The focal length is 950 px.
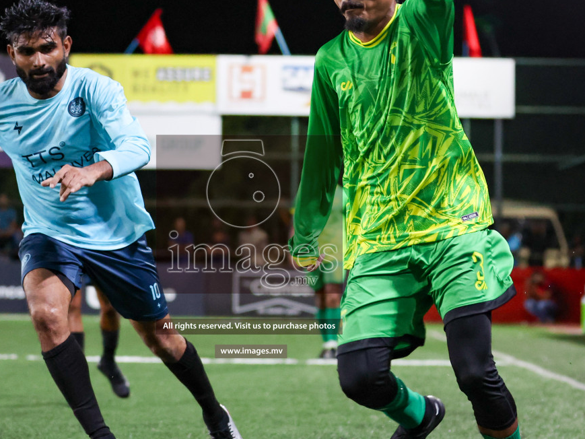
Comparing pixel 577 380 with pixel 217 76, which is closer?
pixel 577 380

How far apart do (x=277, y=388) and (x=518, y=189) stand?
19.4 meters

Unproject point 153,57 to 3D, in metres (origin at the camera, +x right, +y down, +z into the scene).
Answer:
(-3.13, -3.63, 21.26)

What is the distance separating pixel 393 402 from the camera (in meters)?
3.57

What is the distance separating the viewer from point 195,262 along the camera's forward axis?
720 inches

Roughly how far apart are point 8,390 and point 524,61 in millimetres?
21105

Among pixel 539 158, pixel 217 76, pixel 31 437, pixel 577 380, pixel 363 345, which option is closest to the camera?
pixel 363 345

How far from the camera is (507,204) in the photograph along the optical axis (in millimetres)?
26067

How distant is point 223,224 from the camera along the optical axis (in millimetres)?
22922

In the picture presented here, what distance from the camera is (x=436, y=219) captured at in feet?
11.3

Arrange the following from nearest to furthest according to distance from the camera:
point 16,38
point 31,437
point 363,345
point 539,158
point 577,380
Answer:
1. point 363,345
2. point 16,38
3. point 31,437
4. point 577,380
5. point 539,158

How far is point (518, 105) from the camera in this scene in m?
26.1

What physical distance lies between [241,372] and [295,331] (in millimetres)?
3715

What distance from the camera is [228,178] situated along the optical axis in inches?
930

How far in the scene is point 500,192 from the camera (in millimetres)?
25165

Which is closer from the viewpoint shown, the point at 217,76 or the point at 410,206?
the point at 410,206

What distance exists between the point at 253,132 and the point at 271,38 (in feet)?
8.32

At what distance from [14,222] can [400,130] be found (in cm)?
1666

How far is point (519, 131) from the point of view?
2626cm

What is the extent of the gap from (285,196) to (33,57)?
19.2 metres

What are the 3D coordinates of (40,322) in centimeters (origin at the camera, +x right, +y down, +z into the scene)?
(-109, 44, 405)

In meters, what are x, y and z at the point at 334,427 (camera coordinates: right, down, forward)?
(0.26, 1.29, 5.85)
